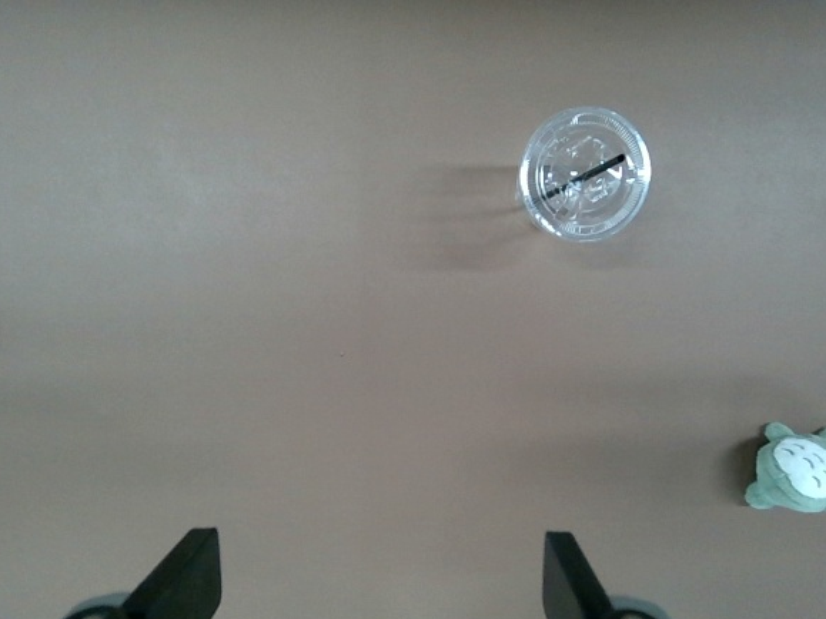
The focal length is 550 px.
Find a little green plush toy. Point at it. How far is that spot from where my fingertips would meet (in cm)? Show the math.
Where the fingertips would meet: at (388, 545), depth ≈ 16.4 cm
Little green plush toy: at (806, 474), depth ≈ 52.6 cm
Forward = object depth - fingertip depth = 52.6 - 16.4 = 36.2 cm
Right of the fingertips ≈ 37.9 cm
Down from the fingertips ≈ 6.5 cm
Total distance = sqrt(forward^2 + right^2 + down^2) = sqrt(36.2^2 + 37.9^2 + 6.5^2) = 52.8 cm
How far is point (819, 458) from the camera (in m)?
0.53
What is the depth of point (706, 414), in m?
0.58
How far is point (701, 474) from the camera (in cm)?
59.6
